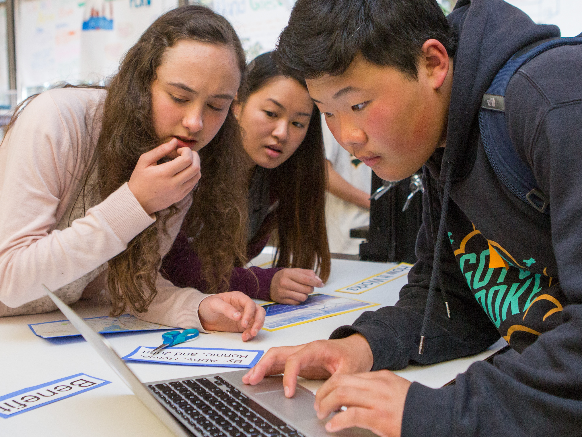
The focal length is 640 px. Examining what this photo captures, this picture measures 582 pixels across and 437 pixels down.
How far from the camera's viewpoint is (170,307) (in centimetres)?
123

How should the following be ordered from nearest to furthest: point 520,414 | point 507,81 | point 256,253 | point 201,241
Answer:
point 520,414
point 507,81
point 201,241
point 256,253

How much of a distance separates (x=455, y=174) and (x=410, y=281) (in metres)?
0.34

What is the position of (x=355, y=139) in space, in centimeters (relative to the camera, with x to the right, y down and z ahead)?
(9, -11, 90)

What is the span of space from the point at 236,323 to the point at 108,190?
0.35 m

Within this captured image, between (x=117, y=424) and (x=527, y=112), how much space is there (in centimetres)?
60

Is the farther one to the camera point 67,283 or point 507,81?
point 67,283

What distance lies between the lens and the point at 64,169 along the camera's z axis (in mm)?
1171

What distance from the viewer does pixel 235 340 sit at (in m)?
1.13

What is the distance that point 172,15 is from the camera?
1287 millimetres

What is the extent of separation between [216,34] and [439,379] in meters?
0.76

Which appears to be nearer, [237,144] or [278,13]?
[237,144]

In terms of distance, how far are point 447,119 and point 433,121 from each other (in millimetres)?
20

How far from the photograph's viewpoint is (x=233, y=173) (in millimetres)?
1428

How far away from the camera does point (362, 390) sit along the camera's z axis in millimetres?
719

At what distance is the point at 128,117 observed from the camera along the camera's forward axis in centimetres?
119

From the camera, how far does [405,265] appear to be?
182 centimetres

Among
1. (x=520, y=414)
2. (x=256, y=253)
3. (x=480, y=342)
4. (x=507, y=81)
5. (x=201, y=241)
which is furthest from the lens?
(x=256, y=253)

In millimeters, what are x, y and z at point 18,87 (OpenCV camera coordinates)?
(-2919, -1406, 6781)

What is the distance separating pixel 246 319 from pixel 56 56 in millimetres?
6063

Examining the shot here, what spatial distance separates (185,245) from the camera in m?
1.50

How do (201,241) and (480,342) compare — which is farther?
(201,241)

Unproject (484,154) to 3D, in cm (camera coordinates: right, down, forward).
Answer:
(26, -9, 85)
